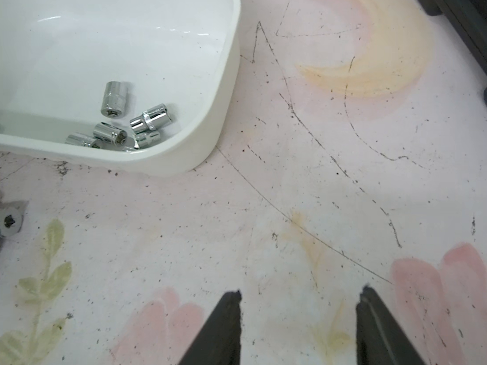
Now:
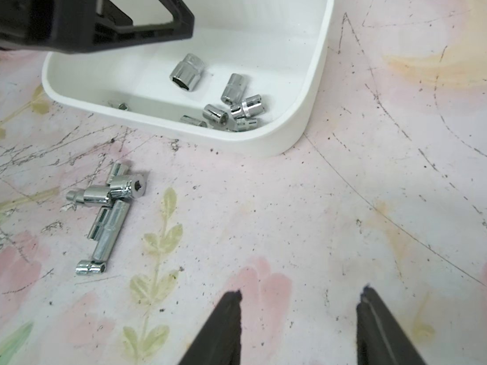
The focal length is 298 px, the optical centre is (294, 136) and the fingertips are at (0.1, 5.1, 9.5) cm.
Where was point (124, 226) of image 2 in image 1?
out of view
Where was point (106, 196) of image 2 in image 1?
out of view
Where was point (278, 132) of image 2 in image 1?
[184, 145]
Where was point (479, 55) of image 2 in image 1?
[382, 66]
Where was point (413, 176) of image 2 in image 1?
[326, 184]
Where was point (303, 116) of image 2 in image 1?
[213, 128]
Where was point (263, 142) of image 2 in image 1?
[169, 158]
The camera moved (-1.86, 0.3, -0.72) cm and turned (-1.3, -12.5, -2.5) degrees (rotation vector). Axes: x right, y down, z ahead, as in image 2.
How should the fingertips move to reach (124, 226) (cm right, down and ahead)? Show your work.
In image 1: out of view, so can't triangulate
Depth: about 26.0 cm
Right of the camera: about -14.8 cm
Down from the camera: about 7.3 cm
From the fingertips = (right, down, depth) - fingertips = (-14.8, 7.3, 26.0) - (0.1, 5.1, 9.5) = (-14.9, 2.2, 16.5) cm
Would closing now pinch that exact spot? no
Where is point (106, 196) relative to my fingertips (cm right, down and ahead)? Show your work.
In image 1: out of view, so can't triangulate
Depth: about 25.9 cm
Right of the camera: about -16.4 cm
Down from the camera: about 4.8 cm
From the fingertips = (right, down, depth) - fingertips = (-16.4, 4.8, 25.9) - (0.1, 5.1, 9.5) = (-16.5, -0.3, 16.4) cm
Would closing now pinch that exact spot? no
